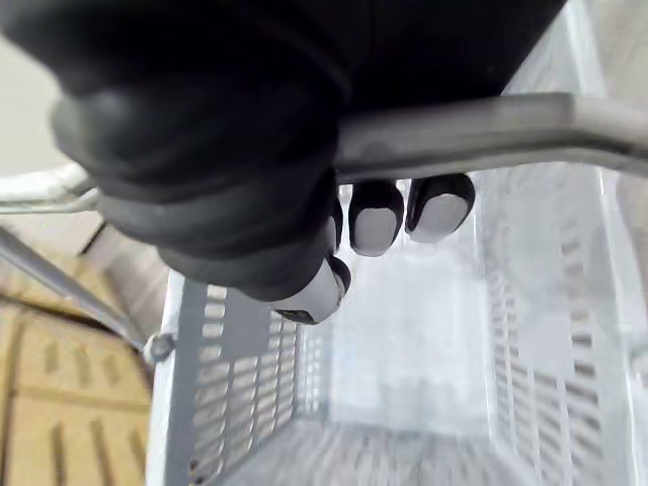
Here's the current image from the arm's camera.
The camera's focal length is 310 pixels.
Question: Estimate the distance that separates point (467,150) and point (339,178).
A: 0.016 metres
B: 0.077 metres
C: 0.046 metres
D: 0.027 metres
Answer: D

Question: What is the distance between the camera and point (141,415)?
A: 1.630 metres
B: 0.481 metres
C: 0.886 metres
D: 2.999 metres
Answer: C

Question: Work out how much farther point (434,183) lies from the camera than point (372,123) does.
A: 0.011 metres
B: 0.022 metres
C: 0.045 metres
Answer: B

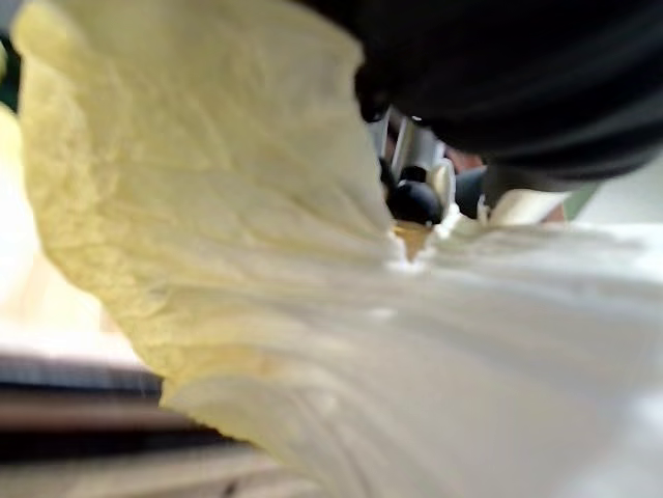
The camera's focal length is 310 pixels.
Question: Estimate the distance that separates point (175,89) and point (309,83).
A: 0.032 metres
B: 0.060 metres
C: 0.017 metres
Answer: A

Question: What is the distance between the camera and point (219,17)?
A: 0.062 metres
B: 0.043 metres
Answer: A

